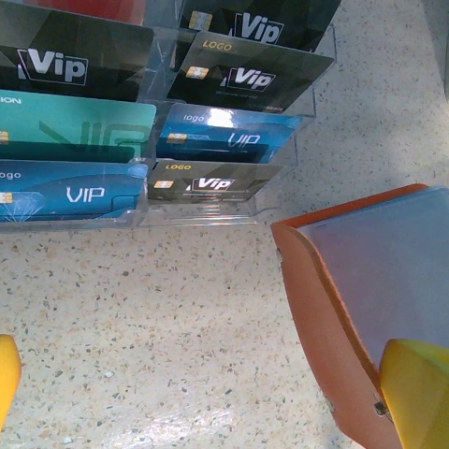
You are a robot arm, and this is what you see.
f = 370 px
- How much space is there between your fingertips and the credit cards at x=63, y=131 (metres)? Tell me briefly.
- Approximately 0.14 m.
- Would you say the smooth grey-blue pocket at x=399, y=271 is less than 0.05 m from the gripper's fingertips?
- no
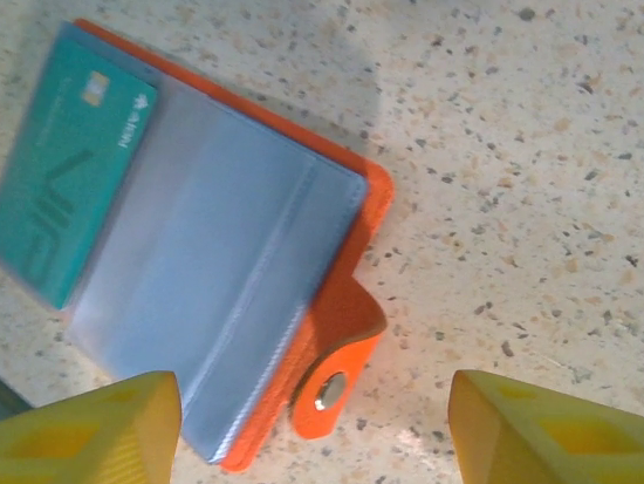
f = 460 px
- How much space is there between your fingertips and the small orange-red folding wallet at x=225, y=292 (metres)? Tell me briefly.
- Approximately 0.05 m.
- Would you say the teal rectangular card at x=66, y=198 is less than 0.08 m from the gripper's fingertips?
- no
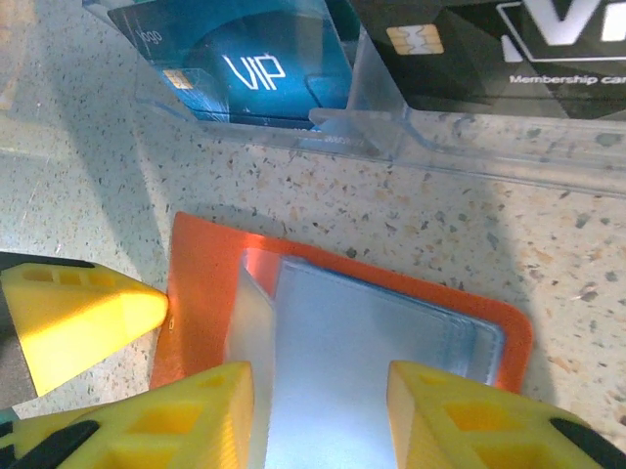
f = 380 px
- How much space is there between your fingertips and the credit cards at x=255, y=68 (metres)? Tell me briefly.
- Approximately 0.09 m.
